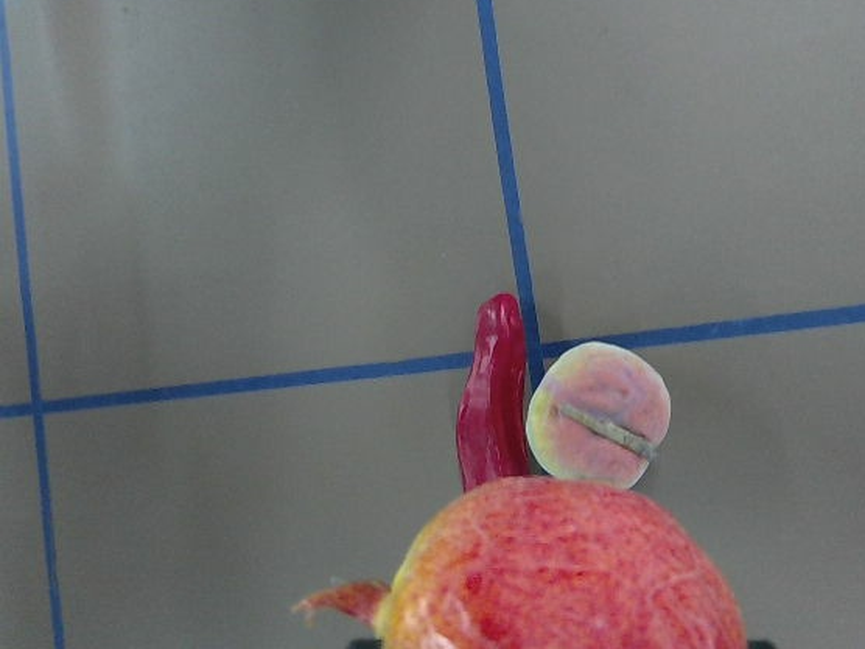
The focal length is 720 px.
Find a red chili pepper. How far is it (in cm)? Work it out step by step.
Position in the image: (492, 450)
Opposite edges: (464, 393), (523, 391)
Apparent span = √((523 − 464)² + (393 − 391)²) = 59 px
Physical span ≈ 3.6 cm
Depth = focal length × physical span / apparent span = 720 × 3.6 / 59 = 43.9 cm
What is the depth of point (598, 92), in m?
0.444
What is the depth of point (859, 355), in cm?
40.2
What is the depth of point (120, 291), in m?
0.540
